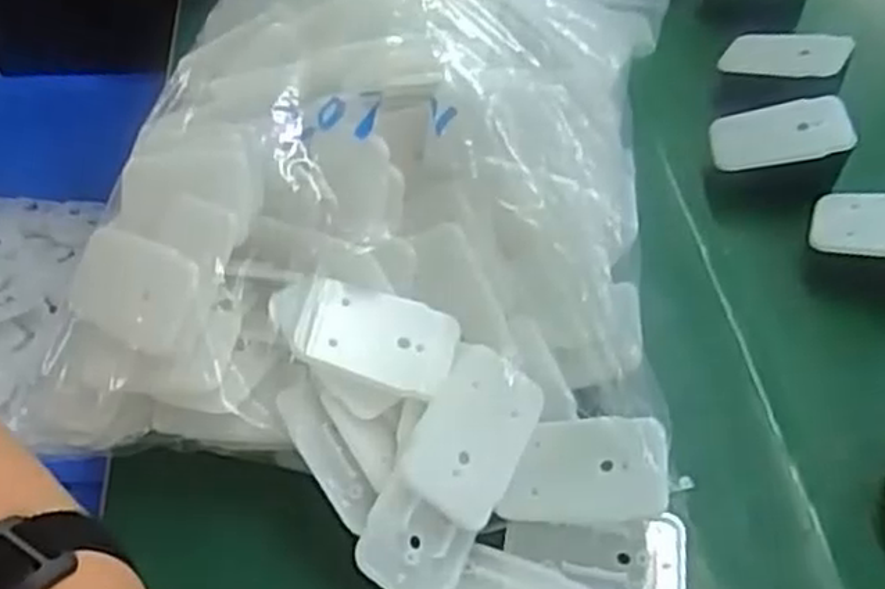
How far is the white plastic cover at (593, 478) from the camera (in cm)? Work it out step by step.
Edge pixels: (500, 500), (668, 500)
True span ≈ 6.7 cm
Apparent span = 668 − 500 = 168 px
Focal length ≈ 930 px
Depth = focal length × true span / apparent span = 930 × 6.7 / 168 = 37.1 cm
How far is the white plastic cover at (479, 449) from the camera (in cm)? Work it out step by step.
Edge pixels: (515, 367), (431, 506)
True span ≈ 6.6 cm
Apparent span = √((515 − 431)² + (506 − 367)²) = 162 px
Depth = focal length × true span / apparent span = 930 × 6.6 / 162 = 37.9 cm
